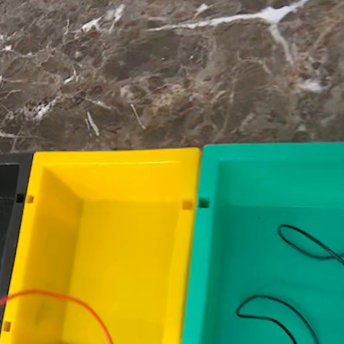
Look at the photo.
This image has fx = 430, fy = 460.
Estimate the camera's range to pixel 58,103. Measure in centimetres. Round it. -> Roughly 42 centimetres
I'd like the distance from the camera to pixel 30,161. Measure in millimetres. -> Roughly 309 millimetres
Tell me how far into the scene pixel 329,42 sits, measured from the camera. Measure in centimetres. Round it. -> Roughly 38 centimetres
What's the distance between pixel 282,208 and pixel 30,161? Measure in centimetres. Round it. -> Roughly 18 centimetres
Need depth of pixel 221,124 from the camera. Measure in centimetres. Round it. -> Roughly 37 centimetres
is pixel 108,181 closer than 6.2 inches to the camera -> No
